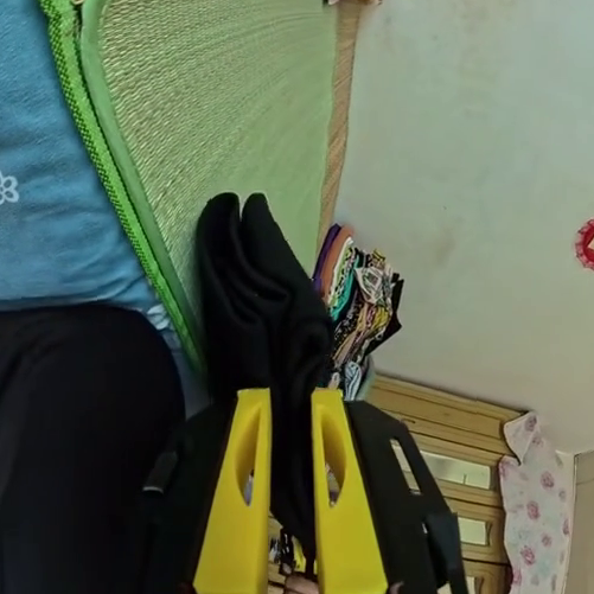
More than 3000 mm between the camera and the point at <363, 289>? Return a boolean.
False

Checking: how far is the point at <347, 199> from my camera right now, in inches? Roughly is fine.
Roughly 61 in.

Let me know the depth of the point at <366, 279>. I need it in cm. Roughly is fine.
Roughly 145 cm.

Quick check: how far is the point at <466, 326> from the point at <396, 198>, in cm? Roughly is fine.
Roughly 94 cm.

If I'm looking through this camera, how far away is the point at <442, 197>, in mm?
Roughly 1378 mm.

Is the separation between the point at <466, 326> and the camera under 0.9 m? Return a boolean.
False

